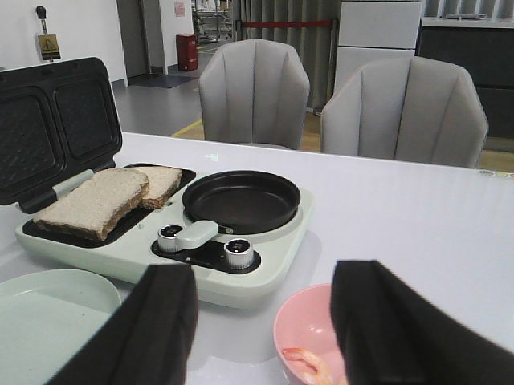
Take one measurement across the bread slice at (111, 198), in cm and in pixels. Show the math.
Physical size ~ 13.2 cm
Endpoints: (61, 233), (145, 175)
Size in pixels = sqrt((145 - 61)**2 + (233 - 175)**2) = 102 px
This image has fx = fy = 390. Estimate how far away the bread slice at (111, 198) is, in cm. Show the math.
Distance from the camera = focal length * physical size / size in pixels = 390 * 13.2 / 102 = 50.5 cm
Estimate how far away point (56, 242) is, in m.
0.476
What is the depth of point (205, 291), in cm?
42.0
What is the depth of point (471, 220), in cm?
64.4
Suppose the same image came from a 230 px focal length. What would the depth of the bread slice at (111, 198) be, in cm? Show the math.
Distance from the camera = focal length * physical size / size in pixels = 230 * 13.2 / 102 = 29.8 cm
